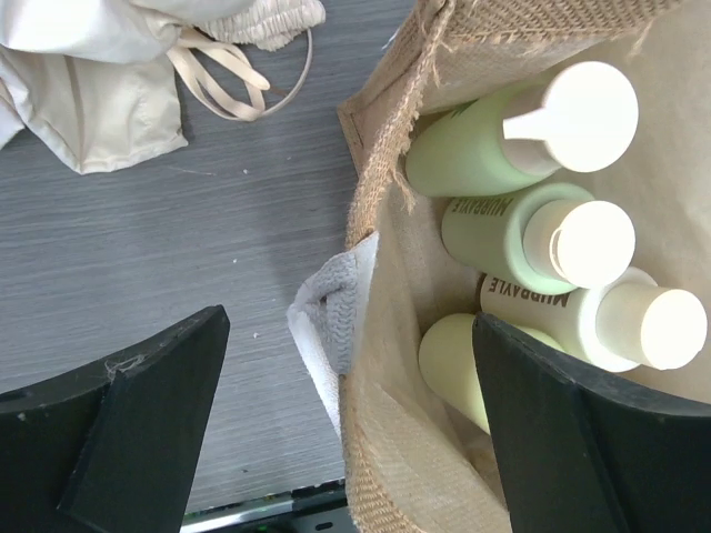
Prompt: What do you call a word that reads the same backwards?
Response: A palindrome

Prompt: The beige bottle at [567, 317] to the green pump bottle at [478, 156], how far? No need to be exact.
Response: 4 in.

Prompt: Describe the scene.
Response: A woven, burlap-like bag holding several pale green and cream bottles with white caps sits on a grey wood-grain surface. Cream fabric with a drawstring lies at the upper left, and a grey and white cloth tab sticks out from the bag's edge. Two dark gripper fingers reach in from the bottom.

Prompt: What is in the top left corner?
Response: Cream fabric with a drawstring

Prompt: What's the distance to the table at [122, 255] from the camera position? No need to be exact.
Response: 14 in.

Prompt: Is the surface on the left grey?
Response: Yes, it is grey with a wood-grain look.

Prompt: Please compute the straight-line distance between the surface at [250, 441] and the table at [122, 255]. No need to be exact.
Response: 8 in.

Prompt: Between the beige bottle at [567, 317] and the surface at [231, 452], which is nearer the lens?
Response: The beige bottle at [567, 317].

